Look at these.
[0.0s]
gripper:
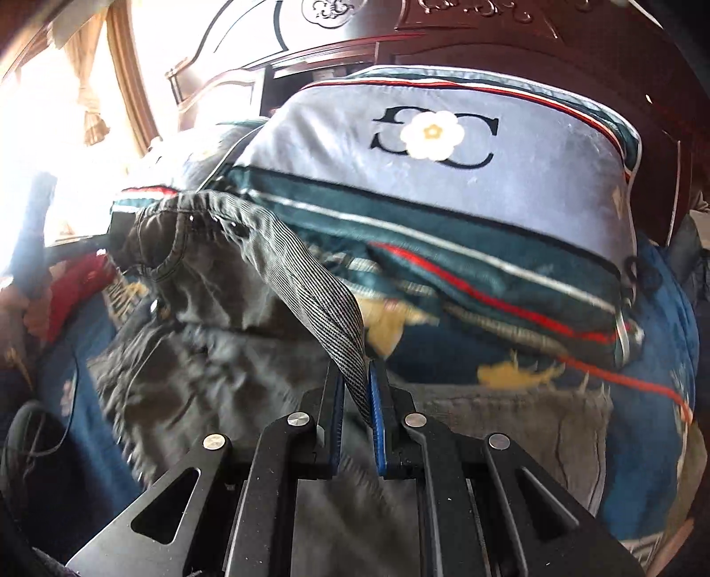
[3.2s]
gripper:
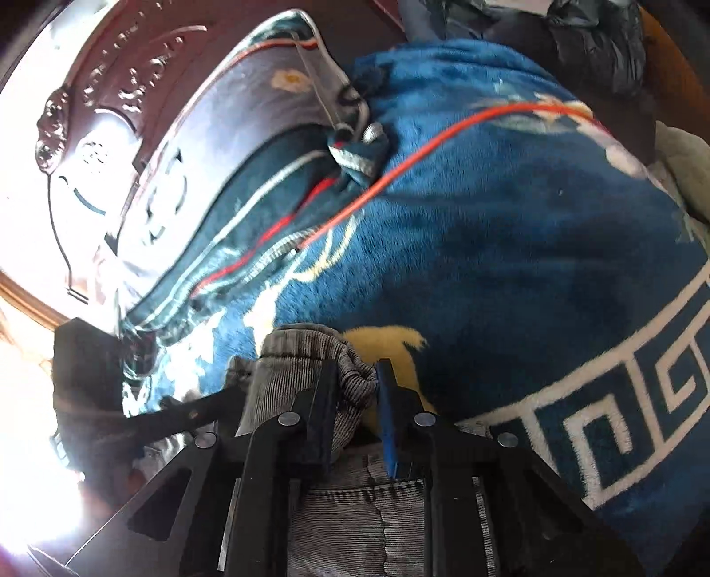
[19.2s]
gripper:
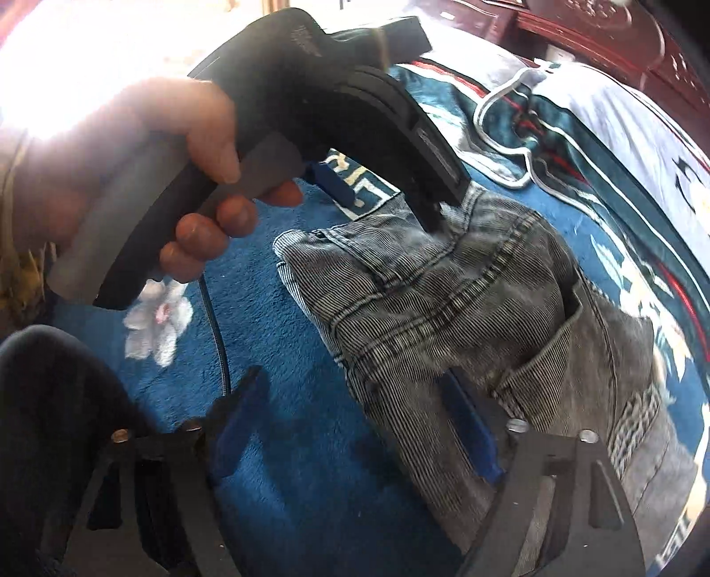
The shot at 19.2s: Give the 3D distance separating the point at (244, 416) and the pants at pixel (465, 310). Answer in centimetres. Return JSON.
{"value_cm": 10.4}
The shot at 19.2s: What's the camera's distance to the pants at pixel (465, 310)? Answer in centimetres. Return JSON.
{"value_cm": 11.8}
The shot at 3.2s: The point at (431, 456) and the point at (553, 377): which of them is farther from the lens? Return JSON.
{"value": "point at (553, 377)"}
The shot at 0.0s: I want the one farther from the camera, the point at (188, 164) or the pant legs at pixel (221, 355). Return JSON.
{"value": "point at (188, 164)"}
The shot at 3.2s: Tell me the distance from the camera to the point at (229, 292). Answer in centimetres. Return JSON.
{"value_cm": 30.9}
